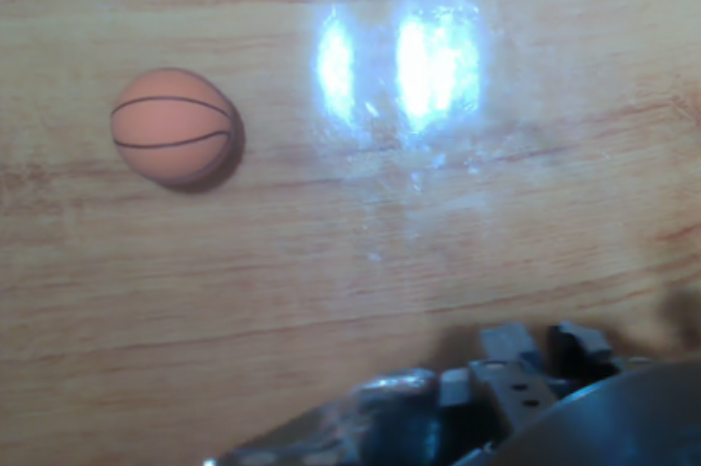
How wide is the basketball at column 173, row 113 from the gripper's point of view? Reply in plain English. The physical width of the basketball at column 173, row 113 comes out to 59 mm.
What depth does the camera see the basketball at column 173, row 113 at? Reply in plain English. The camera is separated from the basketball at column 173, row 113 by 374 mm.
